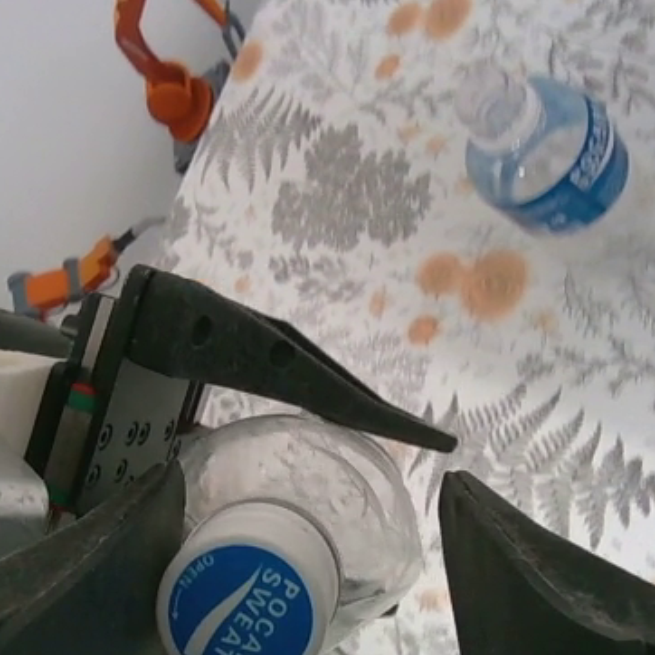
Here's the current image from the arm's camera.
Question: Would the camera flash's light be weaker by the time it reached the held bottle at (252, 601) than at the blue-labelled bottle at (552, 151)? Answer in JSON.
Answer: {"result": "no"}

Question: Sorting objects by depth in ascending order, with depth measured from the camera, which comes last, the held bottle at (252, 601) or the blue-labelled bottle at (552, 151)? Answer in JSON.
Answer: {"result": "the blue-labelled bottle"}

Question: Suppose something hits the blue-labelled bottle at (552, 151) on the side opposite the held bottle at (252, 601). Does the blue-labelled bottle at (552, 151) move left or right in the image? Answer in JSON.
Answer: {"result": "left"}

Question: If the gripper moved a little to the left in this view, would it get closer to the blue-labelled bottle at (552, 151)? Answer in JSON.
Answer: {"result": "no"}

